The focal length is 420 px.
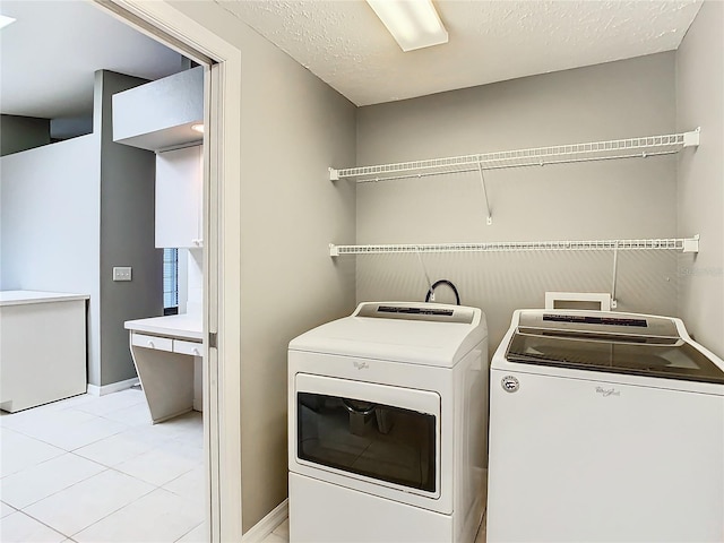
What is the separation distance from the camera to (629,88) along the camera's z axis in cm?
205

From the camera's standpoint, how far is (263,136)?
1.85 m

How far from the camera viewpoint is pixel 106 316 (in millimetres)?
3682

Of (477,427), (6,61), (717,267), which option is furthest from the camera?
(6,61)

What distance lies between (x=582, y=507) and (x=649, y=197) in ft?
4.88

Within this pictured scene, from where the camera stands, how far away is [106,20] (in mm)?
2738

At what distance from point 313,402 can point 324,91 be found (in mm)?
1665

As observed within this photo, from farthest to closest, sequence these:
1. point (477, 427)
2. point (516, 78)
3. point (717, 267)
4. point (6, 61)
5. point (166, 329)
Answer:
point (6, 61), point (166, 329), point (516, 78), point (477, 427), point (717, 267)

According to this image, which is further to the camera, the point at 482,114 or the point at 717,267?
the point at 482,114

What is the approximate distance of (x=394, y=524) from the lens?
1550mm

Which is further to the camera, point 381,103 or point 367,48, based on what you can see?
point 381,103

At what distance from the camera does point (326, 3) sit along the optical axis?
5.27 feet

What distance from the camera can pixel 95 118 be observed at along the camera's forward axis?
360 cm

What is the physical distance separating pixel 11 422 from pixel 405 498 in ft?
10.5

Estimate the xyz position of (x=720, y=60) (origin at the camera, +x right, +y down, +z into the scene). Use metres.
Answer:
(1.21, -0.72, 1.41)

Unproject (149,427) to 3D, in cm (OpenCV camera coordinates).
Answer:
(-155, 114, 303)

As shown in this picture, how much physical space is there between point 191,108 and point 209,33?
102 cm

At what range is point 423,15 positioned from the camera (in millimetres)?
1589

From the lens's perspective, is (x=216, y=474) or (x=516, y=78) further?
(x=516, y=78)

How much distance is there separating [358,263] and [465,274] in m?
0.70

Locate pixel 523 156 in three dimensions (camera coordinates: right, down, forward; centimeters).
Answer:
(81, -57, 208)

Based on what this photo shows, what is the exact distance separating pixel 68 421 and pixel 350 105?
3088 mm

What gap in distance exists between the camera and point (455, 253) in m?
2.44
